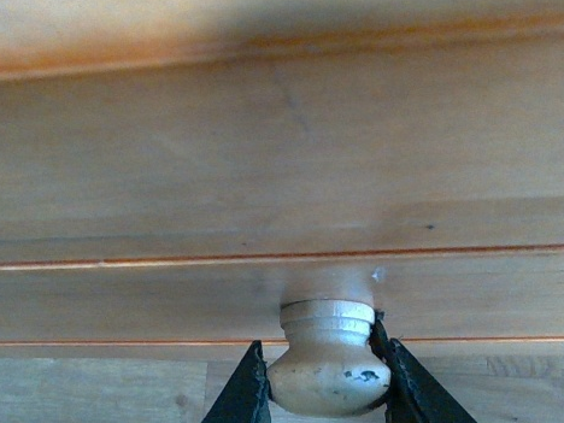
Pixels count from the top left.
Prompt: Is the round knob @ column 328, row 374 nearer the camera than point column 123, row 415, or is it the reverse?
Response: round knob @ column 328, row 374

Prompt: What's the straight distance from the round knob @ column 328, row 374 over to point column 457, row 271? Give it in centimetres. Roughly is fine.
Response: 3

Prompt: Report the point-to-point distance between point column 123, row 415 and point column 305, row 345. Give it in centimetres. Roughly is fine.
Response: 39

